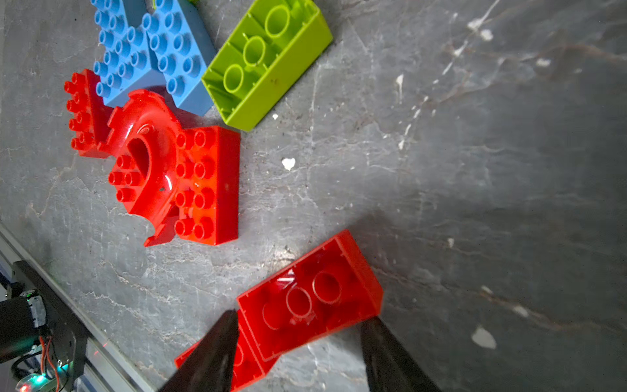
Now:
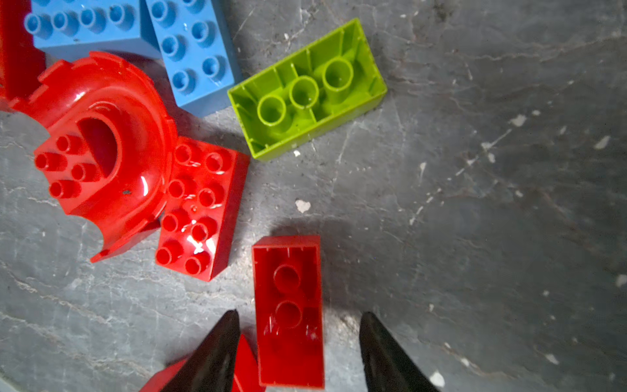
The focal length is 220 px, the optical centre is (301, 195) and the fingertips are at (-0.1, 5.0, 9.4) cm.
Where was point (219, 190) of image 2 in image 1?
[209, 162]
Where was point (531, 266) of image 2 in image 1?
[595, 153]
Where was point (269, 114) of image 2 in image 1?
[233, 83]
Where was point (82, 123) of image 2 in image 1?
[129, 145]
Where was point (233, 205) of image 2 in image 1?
[227, 176]
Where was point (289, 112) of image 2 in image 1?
[247, 73]
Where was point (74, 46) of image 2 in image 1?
[121, 94]
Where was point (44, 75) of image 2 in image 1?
[110, 121]
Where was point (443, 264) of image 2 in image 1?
[454, 184]
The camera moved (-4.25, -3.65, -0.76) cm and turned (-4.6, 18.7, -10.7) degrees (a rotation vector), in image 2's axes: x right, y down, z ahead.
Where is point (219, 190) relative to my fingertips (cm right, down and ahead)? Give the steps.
Match in image 1: (209, 162)
Lens distortion: small
Without the rotation = (209, 162) rotated by (4.6, -18.7, 10.7) degrees = (117, 105)
Disparity in x = 117 - 219 = -102 px
Pixels from centre = 117 - 301 = -184 px
Depth = (focal length * move right - pixels from centre * move ahead) / disparity = (220 * (-4.25) - (-184) * (-0.76)) / (-102) = (-935 - 139.84) / (-102) = -1074.84 / (-102) = 10.5 cm
Right of the camera = (x - centre x) * depth / focal length = (219 - 301) * 10.5 / 220 = -3.9 cm
Down from the camera = (y - centre y) * depth / focal length = (190 - 195) * 10.5 / 220 = -0.2 cm
From the fingertips = (right, down, depth) - fingertips = (-3.9, -0.2, 10.5) - (-0.1, 5.0, 9.4) = (-3.8, -5.2, 1.1) cm
Between the fingers? no
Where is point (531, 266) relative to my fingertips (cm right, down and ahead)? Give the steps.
Match in image 1: (595, 153)
Lens distortion: small, but non-square pixels can throw off triangulation
Depth by eye ≈ 10.8 cm
Right of the camera ≈ 11.4 cm
Down from the camera ≈ 3.2 cm
From the fingertips = (right, down, depth) - fingertips = (11.4, 3.2, 10.8) - (-0.1, 5.0, 9.4) = (11.5, -1.8, 1.4) cm
Between the fingers? no
